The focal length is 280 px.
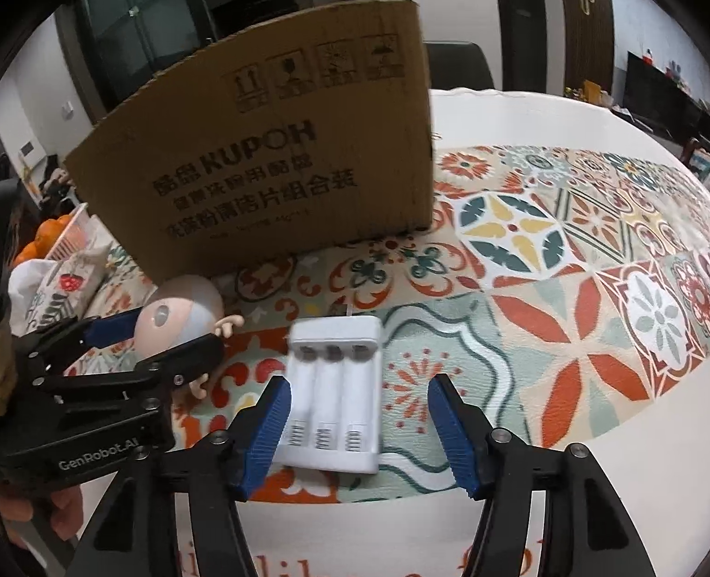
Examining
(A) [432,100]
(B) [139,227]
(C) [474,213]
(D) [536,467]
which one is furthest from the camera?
(A) [432,100]

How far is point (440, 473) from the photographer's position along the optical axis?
10.0 cm

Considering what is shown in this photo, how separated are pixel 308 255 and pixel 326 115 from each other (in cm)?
10.1

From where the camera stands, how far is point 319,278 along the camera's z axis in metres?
0.183

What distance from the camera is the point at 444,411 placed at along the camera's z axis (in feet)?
0.305

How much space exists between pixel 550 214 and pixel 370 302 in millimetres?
164

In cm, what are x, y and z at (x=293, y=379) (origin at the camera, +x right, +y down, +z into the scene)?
(-3.0, 4.4, 13.2)

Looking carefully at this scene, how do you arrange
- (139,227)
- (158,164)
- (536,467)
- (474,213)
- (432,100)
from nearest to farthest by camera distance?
(536,467)
(158,164)
(139,227)
(474,213)
(432,100)

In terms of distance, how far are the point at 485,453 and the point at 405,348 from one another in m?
0.078

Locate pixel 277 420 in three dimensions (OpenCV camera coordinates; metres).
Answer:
(-0.030, 0.050, 0.097)

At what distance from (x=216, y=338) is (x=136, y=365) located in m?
0.048

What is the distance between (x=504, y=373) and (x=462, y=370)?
0.072ft

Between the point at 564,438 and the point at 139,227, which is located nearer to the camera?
the point at 564,438

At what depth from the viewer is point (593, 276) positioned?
0.467ft

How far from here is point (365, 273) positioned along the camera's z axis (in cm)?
17.7

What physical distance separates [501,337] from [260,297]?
14.9 cm

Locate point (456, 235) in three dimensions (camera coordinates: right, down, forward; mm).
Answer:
(70, -37, 185)

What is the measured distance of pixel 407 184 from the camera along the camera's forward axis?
0.159 m

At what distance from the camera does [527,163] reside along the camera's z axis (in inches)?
9.28

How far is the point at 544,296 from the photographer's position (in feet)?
0.467

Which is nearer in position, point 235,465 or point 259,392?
point 235,465

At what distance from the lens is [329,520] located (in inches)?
3.71

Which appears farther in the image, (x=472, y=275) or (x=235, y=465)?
(x=472, y=275)
